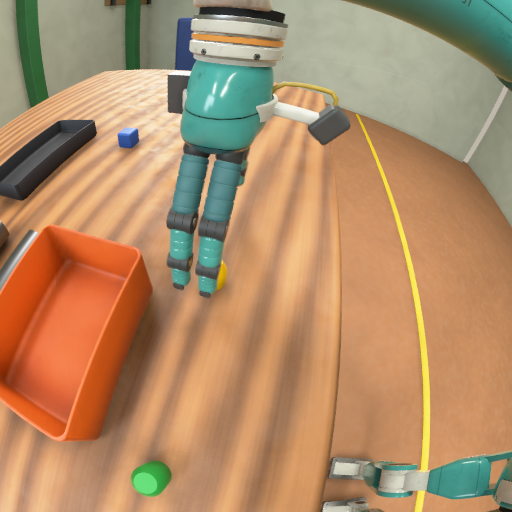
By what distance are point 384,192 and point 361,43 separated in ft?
8.799

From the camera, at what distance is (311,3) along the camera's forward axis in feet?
7.565

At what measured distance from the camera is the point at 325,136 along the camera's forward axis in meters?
0.152

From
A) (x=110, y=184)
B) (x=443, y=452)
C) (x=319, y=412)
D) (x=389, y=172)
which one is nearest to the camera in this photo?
(x=319, y=412)

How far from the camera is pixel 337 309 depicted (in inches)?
10.12

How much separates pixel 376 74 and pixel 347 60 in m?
0.505

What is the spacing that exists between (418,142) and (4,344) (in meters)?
4.844

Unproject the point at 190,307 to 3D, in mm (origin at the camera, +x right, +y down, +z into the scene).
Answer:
(-62, 49, 232)

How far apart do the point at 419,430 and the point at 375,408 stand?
1.013 feet

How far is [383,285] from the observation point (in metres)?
1.385

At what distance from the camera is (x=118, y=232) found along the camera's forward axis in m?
0.272

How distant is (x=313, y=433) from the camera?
175 mm

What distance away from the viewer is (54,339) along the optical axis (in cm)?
17.9

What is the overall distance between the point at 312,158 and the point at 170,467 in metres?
0.491

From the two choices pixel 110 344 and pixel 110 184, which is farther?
pixel 110 184

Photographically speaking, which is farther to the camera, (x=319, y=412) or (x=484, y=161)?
(x=484, y=161)

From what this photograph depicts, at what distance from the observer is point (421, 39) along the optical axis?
2.244 metres

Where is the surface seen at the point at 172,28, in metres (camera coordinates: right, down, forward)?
(-1.364, -3.717, 2.832)

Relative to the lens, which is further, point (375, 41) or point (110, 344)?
point (375, 41)

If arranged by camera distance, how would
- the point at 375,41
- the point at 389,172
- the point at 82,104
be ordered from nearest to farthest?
1. the point at 82,104
2. the point at 389,172
3. the point at 375,41

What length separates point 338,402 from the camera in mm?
946

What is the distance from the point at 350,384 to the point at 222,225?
3.699 ft

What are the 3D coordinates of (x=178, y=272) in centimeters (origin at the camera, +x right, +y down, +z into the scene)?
(-5.9, 1.3, 18.9)
